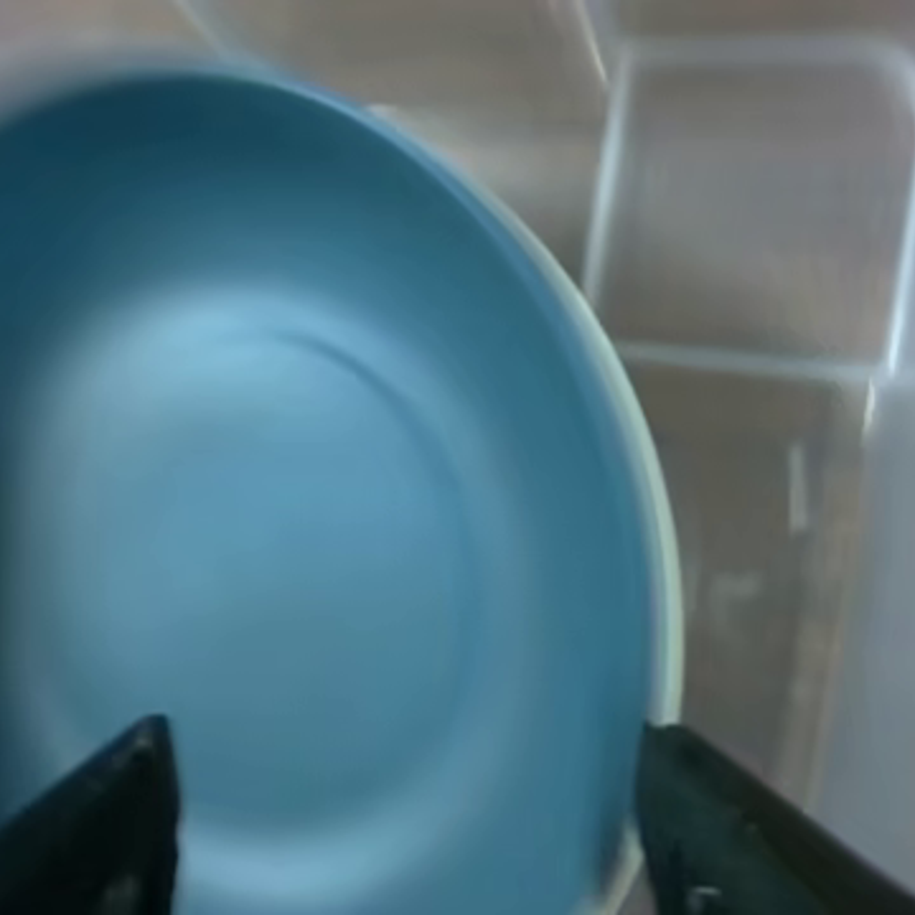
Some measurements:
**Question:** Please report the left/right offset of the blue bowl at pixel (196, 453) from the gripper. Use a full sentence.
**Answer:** The off-center distance of the blue bowl at pixel (196, 453) from the gripper centerline is 56 millimetres left.

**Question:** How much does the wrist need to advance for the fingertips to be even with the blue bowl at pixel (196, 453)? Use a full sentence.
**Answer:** In the pointing direction, the distance still to close between the jaws and the blue bowl at pixel (196, 453) is 107 millimetres.

